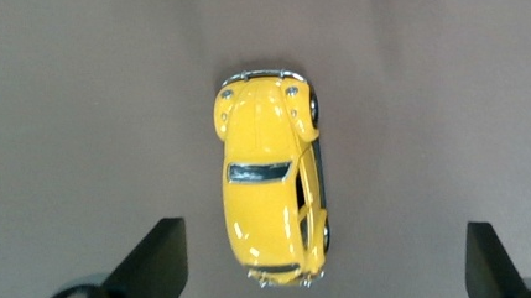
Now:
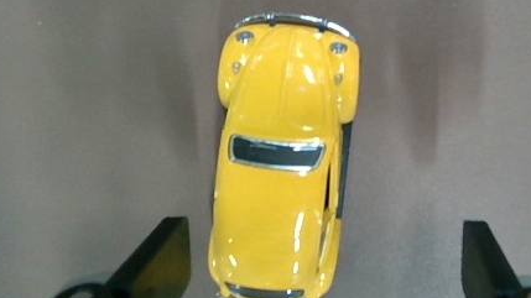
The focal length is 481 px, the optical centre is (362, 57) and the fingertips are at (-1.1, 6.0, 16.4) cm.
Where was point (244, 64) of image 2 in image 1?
[229, 114]
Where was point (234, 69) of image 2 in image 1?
[223, 118]
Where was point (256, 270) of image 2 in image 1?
[264, 253]
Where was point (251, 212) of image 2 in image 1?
[249, 214]
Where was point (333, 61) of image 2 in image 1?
[289, 100]
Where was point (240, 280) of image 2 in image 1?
[255, 261]
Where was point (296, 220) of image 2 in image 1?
[283, 216]
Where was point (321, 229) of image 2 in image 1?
[299, 220]
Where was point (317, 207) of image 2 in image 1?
[292, 205]
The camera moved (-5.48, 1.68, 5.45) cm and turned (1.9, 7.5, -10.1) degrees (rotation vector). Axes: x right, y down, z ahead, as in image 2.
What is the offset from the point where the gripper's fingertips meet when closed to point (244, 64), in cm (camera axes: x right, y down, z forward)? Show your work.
In image 1: (229, 114)
Lens distortion: small
Corrected for the turn = (229, 114) rotated by (-1.9, -7.5, 10.1) degrees = (148, 102)
Disparity in x = 148 − 244 = -96 px
Pixels from centre = 148 − 362 = -214 px
Depth = (focal length × move right − pixels from centre × move ahead) / disparity = (481 × (-5.48) − (-214) × 5.45) / (-96) = (-2635.88 − (-1166.3)) / (-96) = -1469.58 / (-96) = 15.3 cm
Right of the camera = (x − centre x) × depth / focal length = (244 − 362) × 15.3 / 481 = -3.8 cm
Down from the camera = (y − centre y) × depth / focal length = (64 − 57) × 15.3 / 481 = 0.2 cm
Offset = (right, down, depth) − fingertips = (-3.8, 0.2, 15.3) − (-1.1, 6.0, 16.4) = (-2.7, -5.8, -1.1) cm
Between the fingers? no
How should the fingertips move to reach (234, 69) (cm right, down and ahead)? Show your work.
In image 1: (223, 118)
Lens distortion: small
Corrected for the turn = (223, 118) rotated by (-1.9, -7.5, 10.1) degrees = (141, 105)
Disparity in x = 141 − 234 = -93 px
Pixels from centre = 141 − 362 = -221 px
Depth = (focal length × move right − pixels from centre × move ahead) / disparity = (481 × (-5.48) − (-221) × 5.45) / (-93) = (-2635.88 − (-1204.45)) / (-93) = -1431.43 / (-93) = 15.4 cm
Right of the camera = (x − centre x) × depth / focal length = (234 − 362) × 15.4 / 481 = -4.1 cm
Down from the camera = (y − centre y) × depth / focal length = (69 − 57) × 15.4 / 481 = 0.4 cm
Offset = (right, down, depth) − fingertips = (-4.1, 0.4, 15.4) − (-1.1, 6.0, 16.4) = (-3.0, -5.6, -1.0) cm
Between the fingers? no
